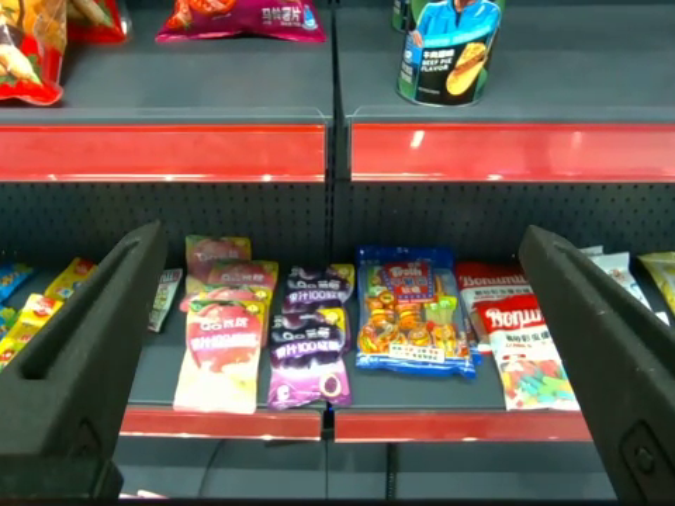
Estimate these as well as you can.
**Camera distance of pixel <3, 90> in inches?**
Around 13.1in.

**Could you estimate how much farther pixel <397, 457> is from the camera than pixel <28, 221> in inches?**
Around 8.9in.

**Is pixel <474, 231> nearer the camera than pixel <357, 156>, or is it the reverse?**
Pixel <357, 156>.

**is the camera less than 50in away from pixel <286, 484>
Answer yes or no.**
Yes.

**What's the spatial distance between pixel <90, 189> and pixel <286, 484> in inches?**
Around 26.1in.

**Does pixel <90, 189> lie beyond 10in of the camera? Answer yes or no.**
Yes.

